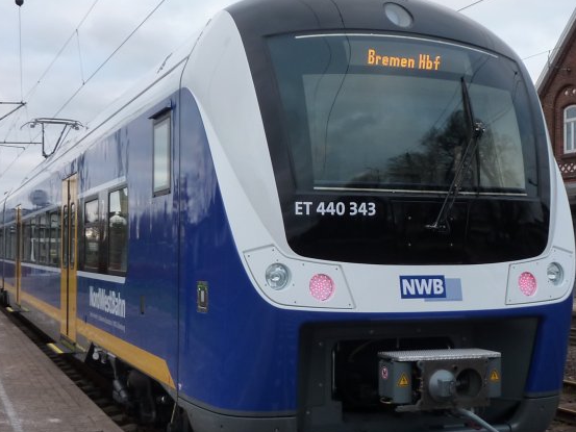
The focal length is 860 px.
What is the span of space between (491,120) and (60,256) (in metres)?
6.39

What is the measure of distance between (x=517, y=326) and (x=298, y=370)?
1.51m

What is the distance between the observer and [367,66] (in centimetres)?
503

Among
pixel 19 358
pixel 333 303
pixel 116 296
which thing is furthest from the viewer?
pixel 19 358

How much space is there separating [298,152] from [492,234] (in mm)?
1308

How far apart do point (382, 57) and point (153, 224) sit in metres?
1.99

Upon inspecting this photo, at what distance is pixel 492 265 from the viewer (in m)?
5.07

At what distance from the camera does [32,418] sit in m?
7.87

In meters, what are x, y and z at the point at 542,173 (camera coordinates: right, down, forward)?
(1.60, -0.27, 5.39)

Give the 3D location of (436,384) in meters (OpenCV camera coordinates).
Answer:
(0.80, 0.90, 4.59)

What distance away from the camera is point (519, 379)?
17.3 ft

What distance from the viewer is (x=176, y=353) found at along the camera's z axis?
5435 mm

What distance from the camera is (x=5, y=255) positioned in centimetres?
1913

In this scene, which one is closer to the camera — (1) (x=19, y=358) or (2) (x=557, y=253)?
(2) (x=557, y=253)

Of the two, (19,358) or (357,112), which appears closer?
(357,112)

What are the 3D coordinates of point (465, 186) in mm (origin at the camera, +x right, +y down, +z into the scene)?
(1044, -172, 5063)

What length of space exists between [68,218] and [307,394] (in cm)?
576

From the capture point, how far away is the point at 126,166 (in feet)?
22.6

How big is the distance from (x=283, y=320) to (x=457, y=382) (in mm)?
1047

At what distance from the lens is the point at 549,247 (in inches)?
209

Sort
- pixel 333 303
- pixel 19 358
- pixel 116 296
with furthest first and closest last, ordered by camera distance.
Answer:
pixel 19 358
pixel 116 296
pixel 333 303

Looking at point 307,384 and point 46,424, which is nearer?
point 307,384

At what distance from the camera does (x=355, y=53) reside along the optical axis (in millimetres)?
5032
